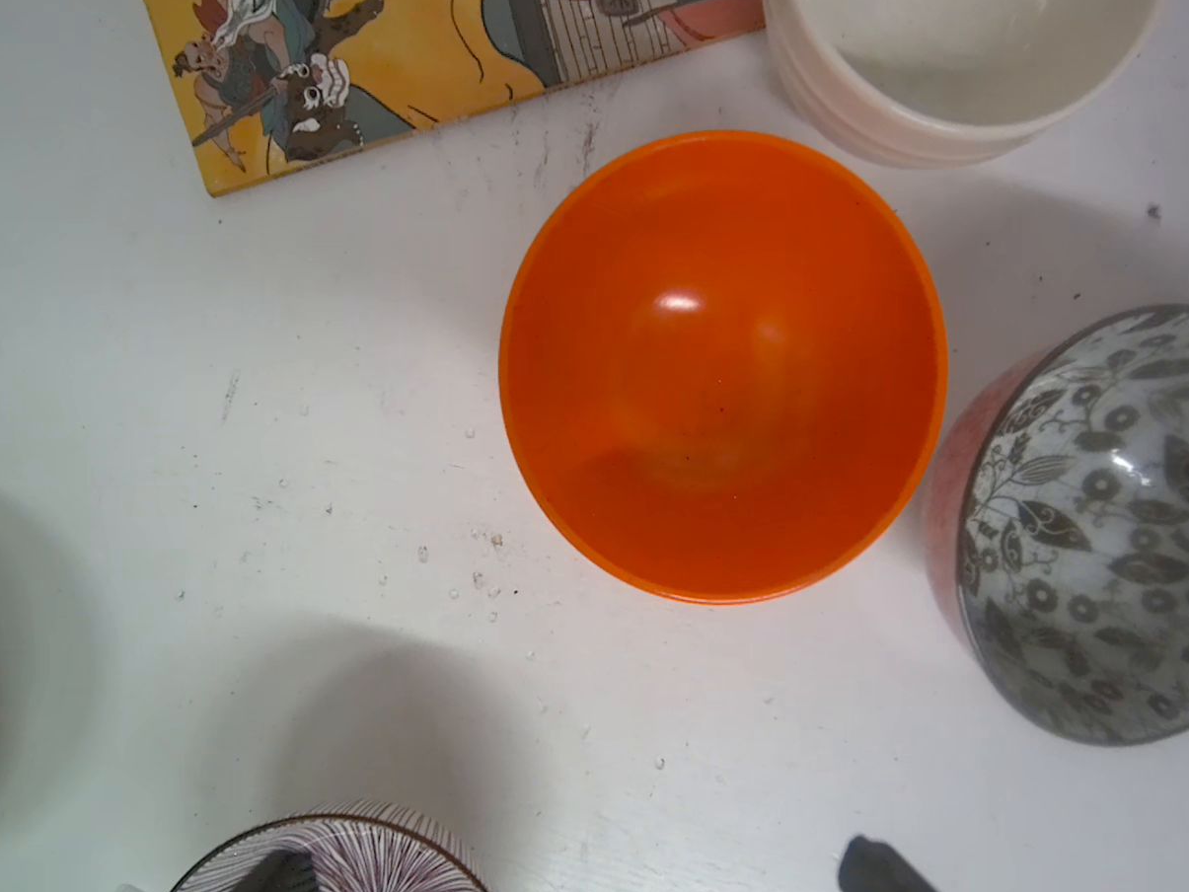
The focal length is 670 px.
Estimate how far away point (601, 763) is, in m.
0.245
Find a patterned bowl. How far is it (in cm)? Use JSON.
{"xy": [1119, 618], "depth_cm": 22.2}
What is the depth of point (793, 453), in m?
0.206
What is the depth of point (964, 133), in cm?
18.8
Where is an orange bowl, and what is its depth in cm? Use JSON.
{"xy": [724, 322], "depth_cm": 21.7}
